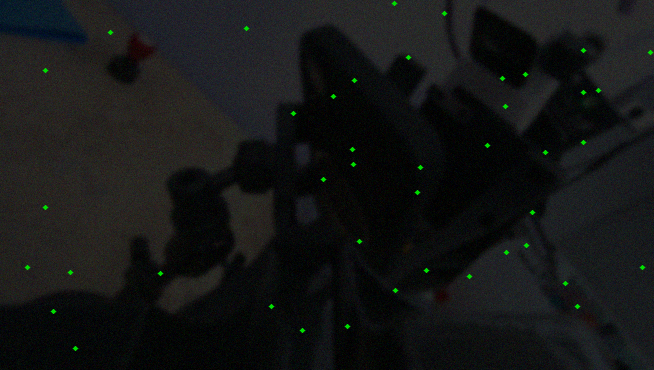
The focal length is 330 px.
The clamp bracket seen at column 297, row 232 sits 0.016 metres from the gripper's fingertips.
